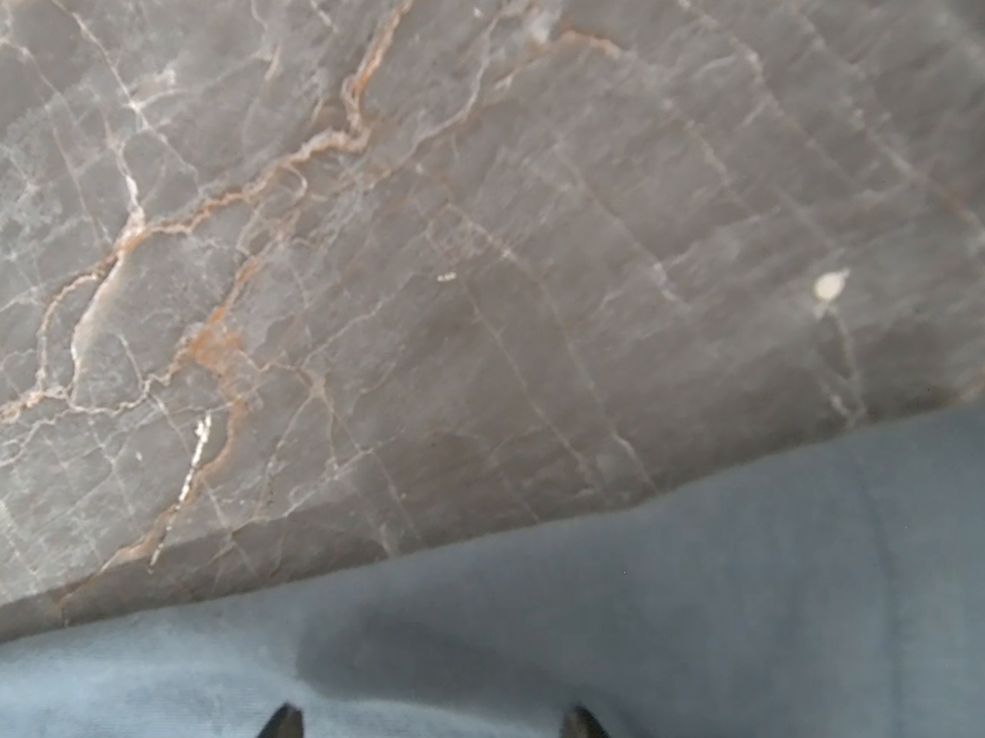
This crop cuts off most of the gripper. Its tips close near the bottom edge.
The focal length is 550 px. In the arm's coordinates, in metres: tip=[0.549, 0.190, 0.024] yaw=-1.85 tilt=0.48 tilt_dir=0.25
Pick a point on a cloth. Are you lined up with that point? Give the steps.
Cloth: at (812, 631)
Going straight down, the gripper lands at: (441, 705)
Offset right in the picture ≈ 0.059 m
Offset up in the picture ≈ 0.019 m
Picture right, in the arm's axes = (cos(yaw), sin(yaw)) = (cos(-1.85), sin(-1.85)) = (-0.276, -0.961)
Picture up, in the arm's axes = (-sin(yaw), cos(yaw)) = (0.961, -0.276)
Move = offset right * picture right + offset up * picture up = 0.059 * (-0.276, -0.961) + 0.019 * (0.961, -0.276) = (0.002, -0.062) m
Target = tip + move = (0.549, 0.190) + (0.002, -0.062) = (0.551, 0.128) m
Length of the move = sqrt(0.002^2 + (-0.062)^2) = 0.062 m
Lined up (within 0.02 m)? 0.062 >= 0.02, so no
